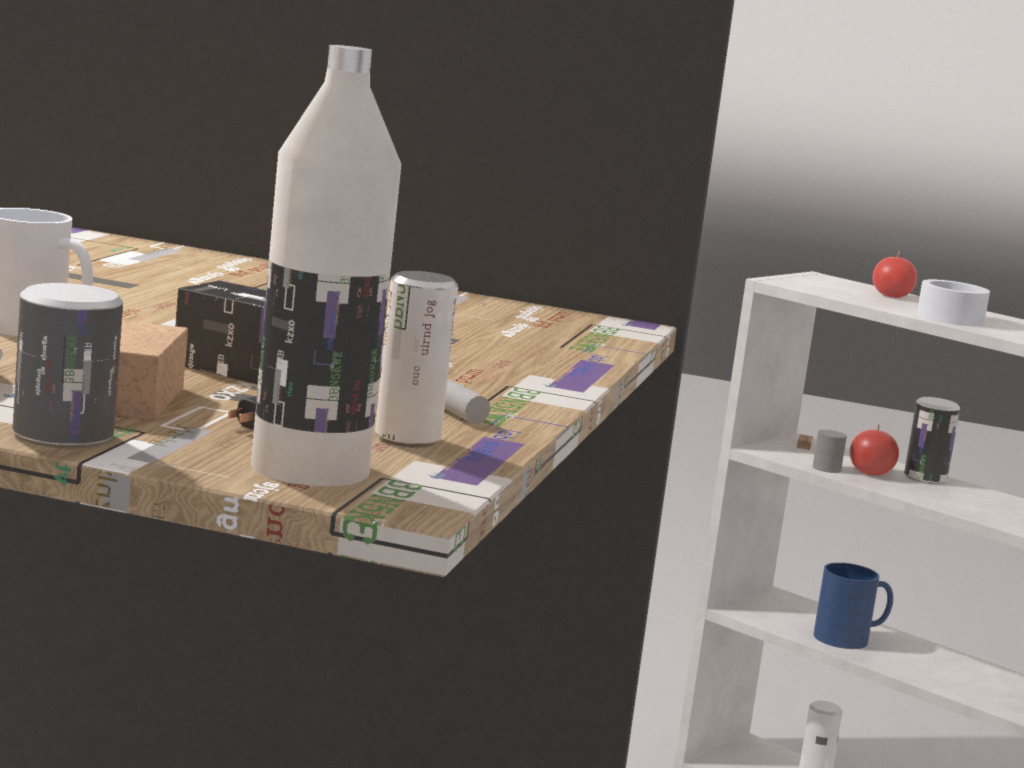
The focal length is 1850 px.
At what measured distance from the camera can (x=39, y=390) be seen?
4.407 feet

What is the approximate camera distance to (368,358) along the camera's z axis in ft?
4.38

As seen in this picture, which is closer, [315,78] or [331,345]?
[331,345]

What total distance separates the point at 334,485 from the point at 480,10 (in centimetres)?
89.8

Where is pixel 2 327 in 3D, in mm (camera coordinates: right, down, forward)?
(-462, -51, 1682)

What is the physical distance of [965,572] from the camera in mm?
4256

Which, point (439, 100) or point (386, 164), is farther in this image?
point (439, 100)

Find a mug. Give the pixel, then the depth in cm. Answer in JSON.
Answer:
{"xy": [34, 257], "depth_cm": 167.0}

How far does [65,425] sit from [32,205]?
100.1 cm

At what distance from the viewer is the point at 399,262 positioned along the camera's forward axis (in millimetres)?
2171

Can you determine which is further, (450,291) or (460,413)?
(460,413)

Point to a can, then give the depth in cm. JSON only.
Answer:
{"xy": [416, 358], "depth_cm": 145.0}

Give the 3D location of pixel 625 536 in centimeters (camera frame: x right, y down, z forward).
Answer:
(13.2, 17.8, 216.3)

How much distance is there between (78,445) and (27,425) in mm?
39

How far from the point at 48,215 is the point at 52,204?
562mm

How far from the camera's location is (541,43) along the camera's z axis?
207.8cm

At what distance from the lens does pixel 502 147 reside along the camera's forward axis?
211.2 cm

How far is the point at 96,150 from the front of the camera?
7.363 feet

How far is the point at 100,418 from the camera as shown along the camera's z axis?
1.36 m
